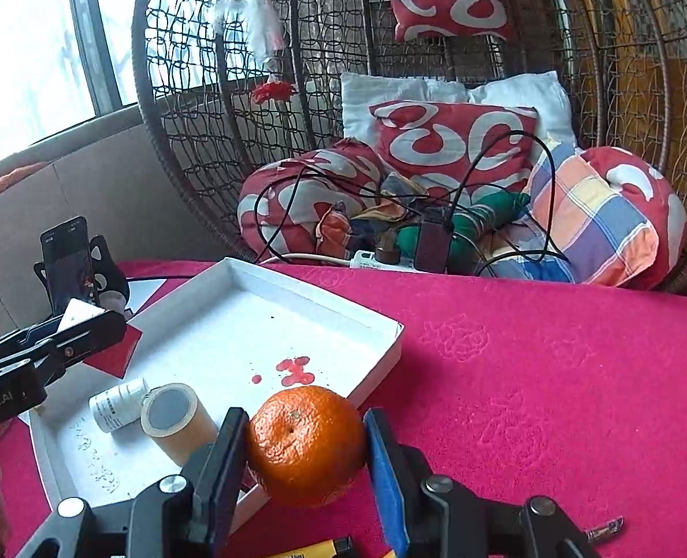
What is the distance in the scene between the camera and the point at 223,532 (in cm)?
6.6

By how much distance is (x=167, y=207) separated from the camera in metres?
0.711

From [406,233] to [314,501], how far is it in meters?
0.436

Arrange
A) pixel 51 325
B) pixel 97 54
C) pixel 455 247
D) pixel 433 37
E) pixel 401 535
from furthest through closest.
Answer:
pixel 433 37, pixel 97 54, pixel 455 247, pixel 51 325, pixel 401 535

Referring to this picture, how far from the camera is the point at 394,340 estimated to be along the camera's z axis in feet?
0.907

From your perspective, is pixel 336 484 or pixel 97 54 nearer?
pixel 336 484

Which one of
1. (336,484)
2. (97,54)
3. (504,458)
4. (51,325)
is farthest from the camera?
(97,54)

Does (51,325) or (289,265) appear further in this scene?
(289,265)

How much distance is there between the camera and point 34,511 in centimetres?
17.8

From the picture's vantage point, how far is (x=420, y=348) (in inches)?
12.62

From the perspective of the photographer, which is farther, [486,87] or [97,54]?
[486,87]

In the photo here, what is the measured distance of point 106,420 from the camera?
9.57 inches

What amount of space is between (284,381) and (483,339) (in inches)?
7.47

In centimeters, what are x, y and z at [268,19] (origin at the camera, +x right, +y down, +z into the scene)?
(-11.0, -44.6, 47.8)

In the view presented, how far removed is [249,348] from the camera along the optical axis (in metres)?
0.343

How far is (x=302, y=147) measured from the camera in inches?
30.98

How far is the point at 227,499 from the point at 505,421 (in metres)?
0.233

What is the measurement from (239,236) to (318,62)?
57.1cm

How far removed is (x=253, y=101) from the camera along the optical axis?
687mm

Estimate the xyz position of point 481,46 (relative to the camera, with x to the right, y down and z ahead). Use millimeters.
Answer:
(384, -637, 763)

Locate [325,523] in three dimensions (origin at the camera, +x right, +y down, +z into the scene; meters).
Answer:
(-0.009, 0.159, 0.193)

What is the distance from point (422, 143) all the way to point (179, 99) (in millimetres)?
491

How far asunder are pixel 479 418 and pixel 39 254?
64.8 cm
